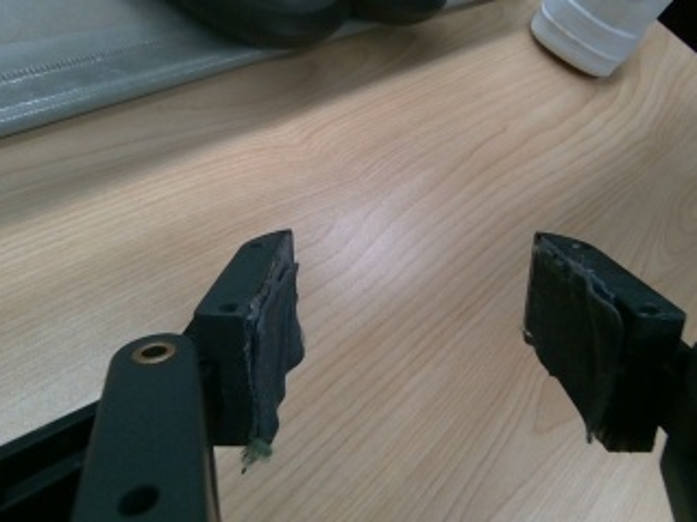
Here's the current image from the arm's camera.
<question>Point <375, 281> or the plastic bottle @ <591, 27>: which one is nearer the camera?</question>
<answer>Point <375, 281></answer>
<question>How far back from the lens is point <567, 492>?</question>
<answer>193 mm</answer>
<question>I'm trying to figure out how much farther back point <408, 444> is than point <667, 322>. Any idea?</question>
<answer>116 mm</answer>
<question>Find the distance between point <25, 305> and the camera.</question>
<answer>168 mm</answer>
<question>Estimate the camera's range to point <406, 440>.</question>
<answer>184 mm</answer>
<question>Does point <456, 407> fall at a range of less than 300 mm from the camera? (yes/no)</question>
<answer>Yes</answer>
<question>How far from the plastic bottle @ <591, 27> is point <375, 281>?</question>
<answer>276 mm</answer>
